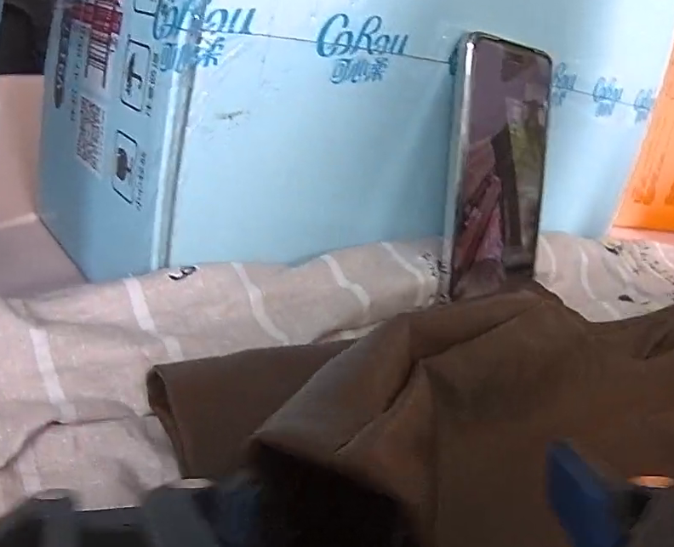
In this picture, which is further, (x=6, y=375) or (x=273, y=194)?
(x=273, y=194)

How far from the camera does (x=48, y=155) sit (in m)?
0.344

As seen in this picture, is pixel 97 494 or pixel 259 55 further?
pixel 259 55

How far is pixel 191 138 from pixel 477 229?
0.162 m

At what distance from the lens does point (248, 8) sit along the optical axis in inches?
8.79

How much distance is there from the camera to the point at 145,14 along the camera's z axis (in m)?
0.233

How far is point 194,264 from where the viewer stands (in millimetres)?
260

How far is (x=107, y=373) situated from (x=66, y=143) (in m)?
0.166

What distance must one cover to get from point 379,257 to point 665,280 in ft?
1.072

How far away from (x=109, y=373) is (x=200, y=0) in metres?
0.133

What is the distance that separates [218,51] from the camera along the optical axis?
0.734 feet

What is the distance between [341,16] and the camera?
25.2 centimetres

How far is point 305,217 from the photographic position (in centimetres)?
29.0

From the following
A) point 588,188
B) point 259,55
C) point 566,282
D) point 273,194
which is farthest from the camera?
point 588,188

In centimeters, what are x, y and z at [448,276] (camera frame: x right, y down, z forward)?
(5.7, 0.2, 32.1)

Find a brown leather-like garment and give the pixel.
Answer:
(636,394)

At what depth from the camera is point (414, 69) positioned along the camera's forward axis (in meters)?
0.293

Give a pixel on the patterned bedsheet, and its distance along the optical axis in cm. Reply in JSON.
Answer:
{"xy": [82, 334], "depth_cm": 21.1}

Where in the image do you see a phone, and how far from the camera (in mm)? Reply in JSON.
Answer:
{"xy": [500, 166], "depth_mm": 330}

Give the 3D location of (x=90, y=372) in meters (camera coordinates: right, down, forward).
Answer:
(-0.084, 0.032, 0.203)
